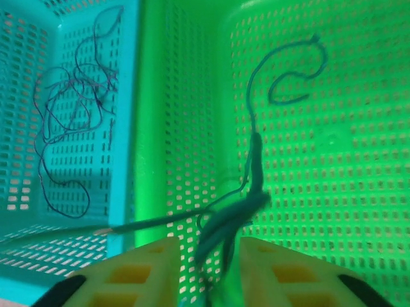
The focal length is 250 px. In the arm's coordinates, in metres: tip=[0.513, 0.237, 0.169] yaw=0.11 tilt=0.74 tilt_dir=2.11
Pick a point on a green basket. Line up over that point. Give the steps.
Green basket: pixel (320, 204)
Going straight down, the gripper lands at: (265, 224)
Gap right in the picture ≈ 0.046 m
Gap up in the picture ≈ 0.016 m
Picture right, in the arm's axes = (cos(yaw), sin(yaw)) = (cos(0.11), sin(0.11)) = (0.994, 0.110)
Picture up, in the arm's axes = (-sin(yaw), cos(yaw)) = (-0.110, 0.994)
Move = gap right × picture right + gap up × picture up = 0.046 × (0.994, 0.110) + 0.016 × (-0.110, 0.994) = (0.044, 0.021) m
Target = tip + move = (0.513, 0.237) + (0.044, 0.021) = (0.557, 0.258) m
Length of the move = √(0.044² + 0.021²) = 0.049 m
Lined up to begin with (within 0.02 m)? 0.049 ≥ 0.02, so no
